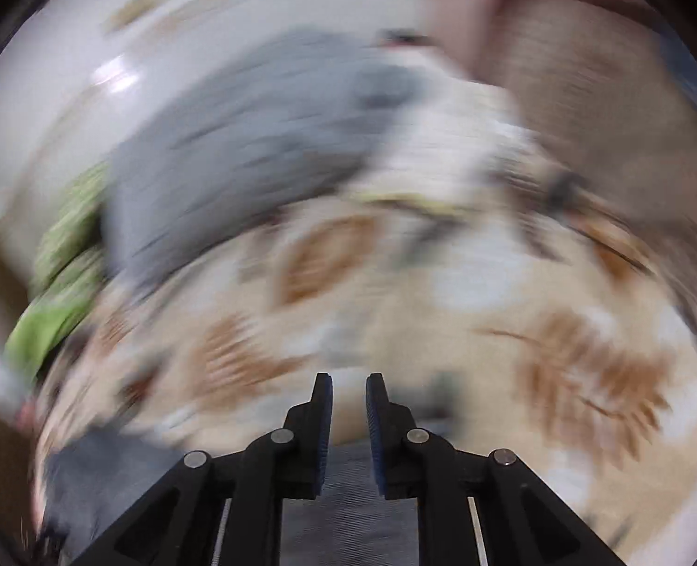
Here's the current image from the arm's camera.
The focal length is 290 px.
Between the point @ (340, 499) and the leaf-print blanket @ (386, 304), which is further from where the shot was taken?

The leaf-print blanket.

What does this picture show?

A blurry view past a black two-fingered gripper shows a patterned fabric surface with grey, white and green soft items lying on it.

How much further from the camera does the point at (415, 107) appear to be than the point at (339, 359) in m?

0.112 m.

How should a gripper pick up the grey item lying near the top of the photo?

Pinch a fold or edge gently.

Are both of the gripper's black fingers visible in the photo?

Yes, both black fingers are visible at the bottom of the photo.

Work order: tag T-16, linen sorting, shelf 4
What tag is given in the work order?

T-16

